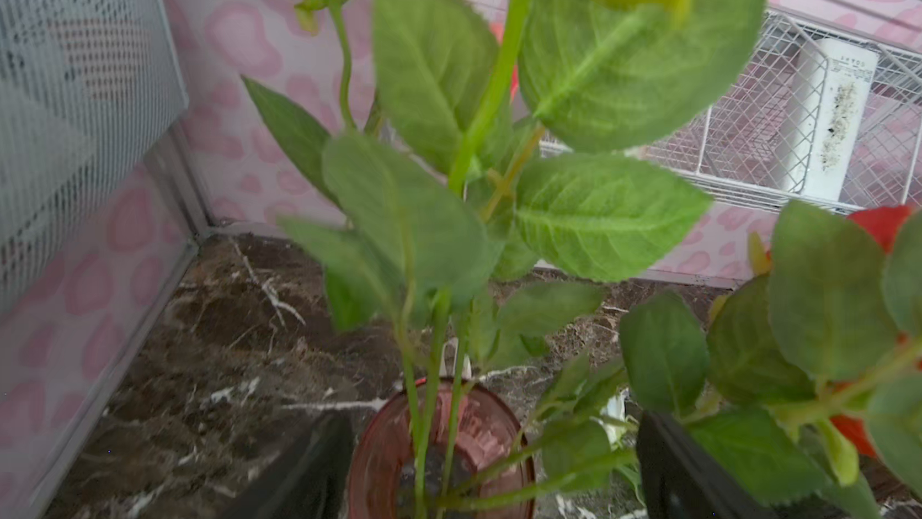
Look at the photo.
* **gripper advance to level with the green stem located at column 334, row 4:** 159 millimetres
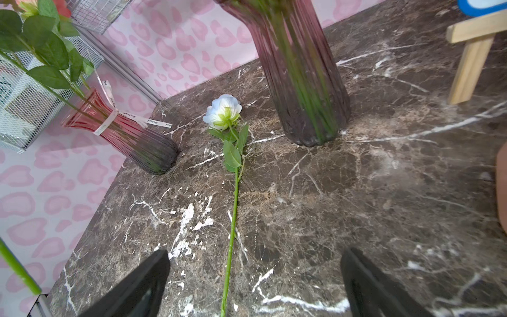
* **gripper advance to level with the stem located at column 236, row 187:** 205 millimetres
